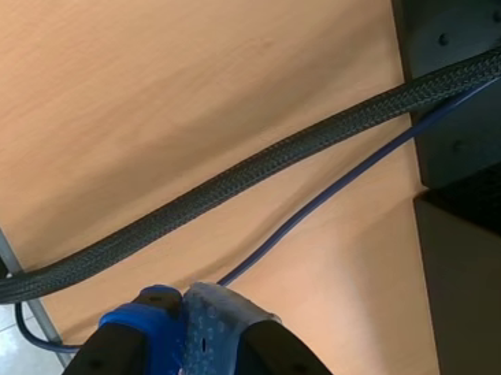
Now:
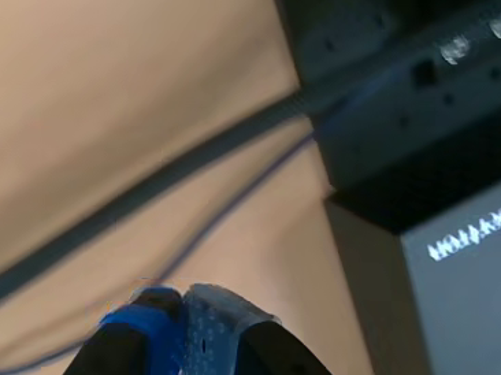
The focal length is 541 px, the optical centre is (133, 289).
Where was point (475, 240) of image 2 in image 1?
out of view
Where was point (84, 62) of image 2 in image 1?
[194, 40]
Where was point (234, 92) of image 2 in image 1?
[338, 82]
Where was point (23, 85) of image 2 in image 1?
[132, 60]
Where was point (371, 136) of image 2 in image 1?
[471, 136]
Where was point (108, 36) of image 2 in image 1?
[221, 16]
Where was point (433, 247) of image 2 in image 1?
out of view
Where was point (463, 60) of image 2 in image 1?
out of view
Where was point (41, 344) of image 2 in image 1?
hidden
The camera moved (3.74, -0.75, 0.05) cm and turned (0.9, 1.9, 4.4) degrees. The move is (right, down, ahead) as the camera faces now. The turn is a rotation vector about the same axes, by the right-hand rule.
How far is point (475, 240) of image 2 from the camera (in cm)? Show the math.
Same point in image 1: out of view, so can't triangulate
Depth by eye ≈ 26.8 cm
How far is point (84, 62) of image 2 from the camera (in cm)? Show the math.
Same point in image 1: (194, 40)
Lens distortion: small
Without the rotation = (194, 40) rotated by (-0.9, -1.9, -4.4) degrees = (157, 48)
Disparity in x = 157 - 84 = 73 px
Pixels from centre = 157 - 133 = 24 px
Depth = (focal length * move right - pixels from centre * move ahead) / disparity = (541 * 3.74 - 24 * 0.05) / 73 = (2023.34 - 1.2) / 73 = 2022.14 / 73 = 27.7 cm
